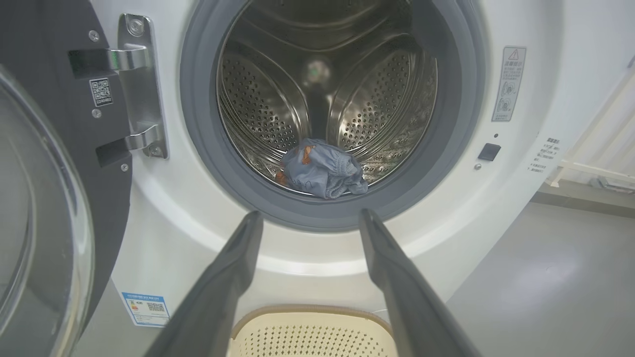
> What depth does the camera see the surface at x=469, y=126 at? Answer in meters. Answer in JSON.
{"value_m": 0.271}
> Estimate how far from the lens the surface at x=225, y=176 is. Answer in meters. Answer in JSON.
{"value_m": 0.278}
> What is the true 3D distance from the surface at x=225, y=176 to the surface at x=529, y=235? Answer in meters. Answer in JSON.
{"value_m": 1.190}
